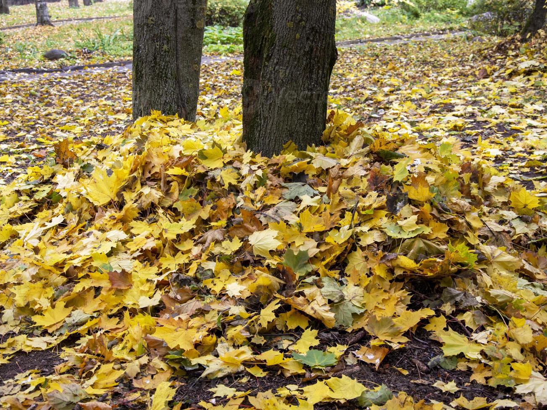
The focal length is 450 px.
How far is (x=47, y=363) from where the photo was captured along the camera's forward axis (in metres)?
2.02

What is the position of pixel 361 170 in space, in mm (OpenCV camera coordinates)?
(547, -212, 2828)

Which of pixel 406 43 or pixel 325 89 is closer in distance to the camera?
pixel 325 89

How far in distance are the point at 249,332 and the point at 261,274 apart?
1.03 feet

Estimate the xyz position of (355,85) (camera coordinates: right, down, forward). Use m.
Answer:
(1.42, -2.07, 7.84)

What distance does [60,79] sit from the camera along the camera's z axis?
9.45 metres

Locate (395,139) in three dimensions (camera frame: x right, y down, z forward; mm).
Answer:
(890, -477, 3310)

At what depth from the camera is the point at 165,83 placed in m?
4.50

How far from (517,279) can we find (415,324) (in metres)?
0.66

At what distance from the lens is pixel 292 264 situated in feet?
7.46

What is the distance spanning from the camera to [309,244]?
2372mm

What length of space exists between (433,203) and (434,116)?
346cm

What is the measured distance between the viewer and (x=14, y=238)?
3084 millimetres

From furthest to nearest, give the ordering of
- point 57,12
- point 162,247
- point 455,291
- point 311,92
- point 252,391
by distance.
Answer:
point 57,12 → point 311,92 → point 162,247 → point 455,291 → point 252,391

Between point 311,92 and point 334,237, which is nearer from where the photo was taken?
point 334,237

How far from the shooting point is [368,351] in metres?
1.95

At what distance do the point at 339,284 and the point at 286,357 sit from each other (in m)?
0.49

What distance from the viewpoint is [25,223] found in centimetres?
330

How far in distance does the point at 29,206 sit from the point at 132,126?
1.20 metres

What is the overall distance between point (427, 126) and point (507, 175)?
5.31 ft

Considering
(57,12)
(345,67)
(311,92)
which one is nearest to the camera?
(311,92)

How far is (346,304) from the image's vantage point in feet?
7.03

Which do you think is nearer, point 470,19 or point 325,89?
point 325,89
